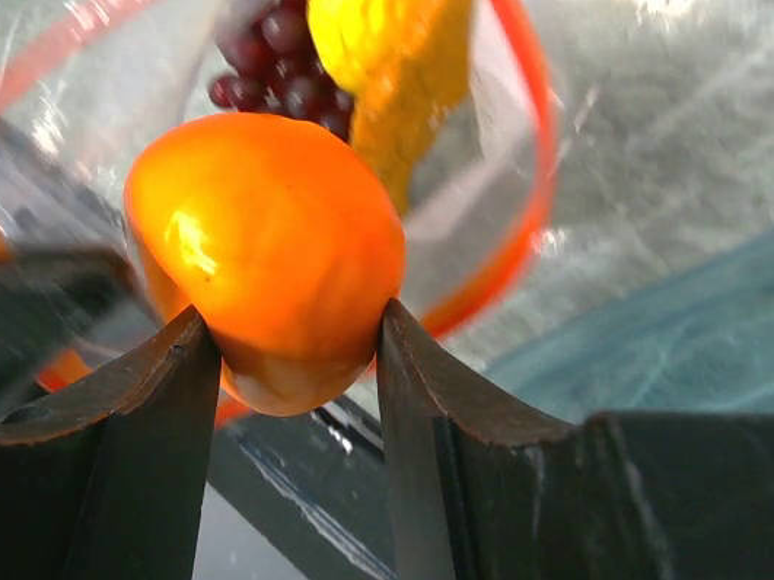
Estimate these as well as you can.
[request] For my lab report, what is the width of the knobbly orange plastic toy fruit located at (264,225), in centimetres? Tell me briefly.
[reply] That'd be about 4.8 centimeters.
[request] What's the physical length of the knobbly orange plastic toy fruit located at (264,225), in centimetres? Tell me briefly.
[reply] It comes to about 6.9 centimeters.
